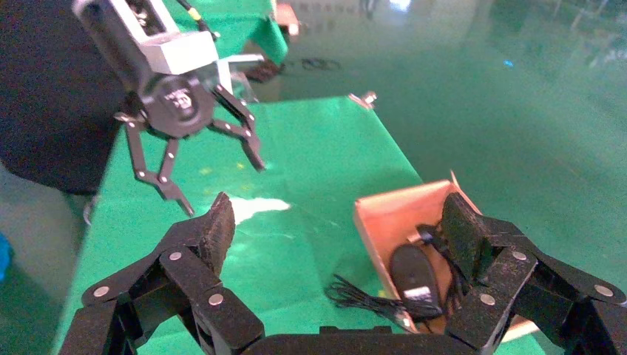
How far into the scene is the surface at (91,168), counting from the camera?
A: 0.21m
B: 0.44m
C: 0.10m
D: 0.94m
D: 0.94m
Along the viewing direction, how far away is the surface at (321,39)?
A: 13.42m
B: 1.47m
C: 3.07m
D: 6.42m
C: 3.07m
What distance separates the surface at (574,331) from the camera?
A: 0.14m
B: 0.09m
B: 0.09m
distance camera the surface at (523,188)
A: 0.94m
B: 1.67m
B: 1.67m
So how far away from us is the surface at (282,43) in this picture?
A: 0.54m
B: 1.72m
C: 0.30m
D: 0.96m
B: 1.72m
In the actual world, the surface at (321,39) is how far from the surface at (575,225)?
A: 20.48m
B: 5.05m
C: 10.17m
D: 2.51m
D: 2.51m
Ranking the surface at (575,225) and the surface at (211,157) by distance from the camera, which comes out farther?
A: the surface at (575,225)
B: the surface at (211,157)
A: the surface at (575,225)
